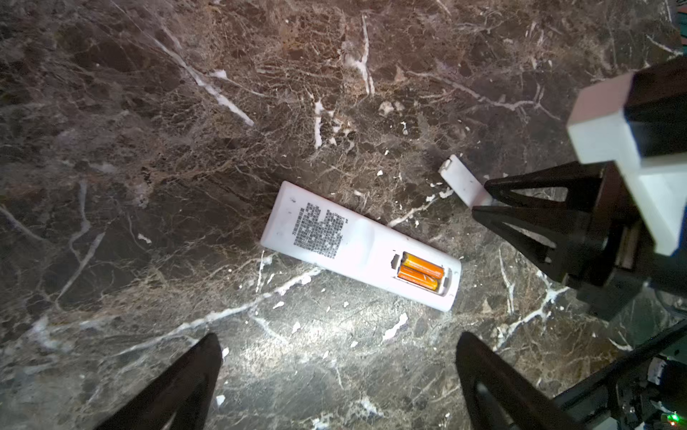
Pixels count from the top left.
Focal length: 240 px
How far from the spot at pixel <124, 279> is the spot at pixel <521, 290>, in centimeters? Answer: 37.7 cm
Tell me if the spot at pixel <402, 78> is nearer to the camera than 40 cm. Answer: Yes
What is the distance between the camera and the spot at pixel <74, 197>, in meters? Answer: 0.156 m
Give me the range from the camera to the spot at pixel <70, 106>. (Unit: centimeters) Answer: 15.7 cm
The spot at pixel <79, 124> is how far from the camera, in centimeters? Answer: 15.8 cm
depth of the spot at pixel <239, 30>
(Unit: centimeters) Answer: 19.2 cm
